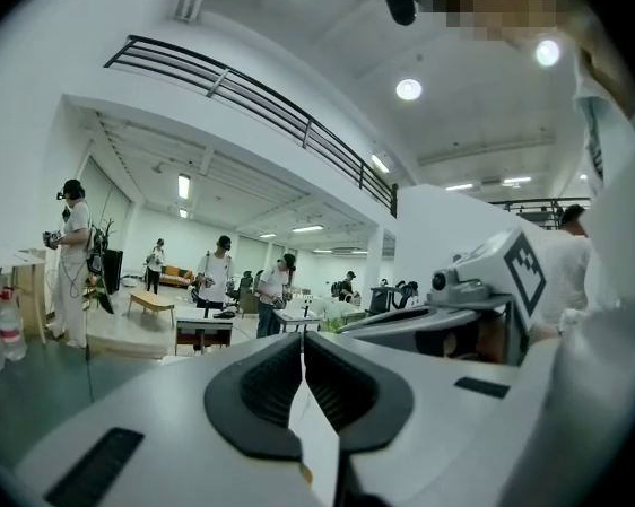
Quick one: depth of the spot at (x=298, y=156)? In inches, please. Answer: Roughly 81.5in.
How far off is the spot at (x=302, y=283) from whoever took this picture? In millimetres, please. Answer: Roughly 5411mm.
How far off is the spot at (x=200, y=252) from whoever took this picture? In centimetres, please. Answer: Around 449.6cm.
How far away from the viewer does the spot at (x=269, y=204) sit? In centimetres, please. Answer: Around 387.3cm.
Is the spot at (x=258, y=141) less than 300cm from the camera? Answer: Yep
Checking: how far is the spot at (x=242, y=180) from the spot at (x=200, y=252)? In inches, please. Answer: That's roughly 121.8in.
